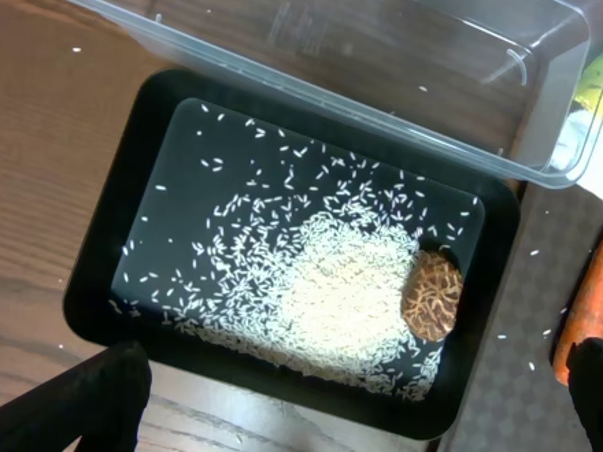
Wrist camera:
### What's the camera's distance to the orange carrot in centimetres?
I'd estimate 33.3 centimeters.

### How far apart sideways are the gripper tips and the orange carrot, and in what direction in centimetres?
It's 17.5 centimeters to the right.

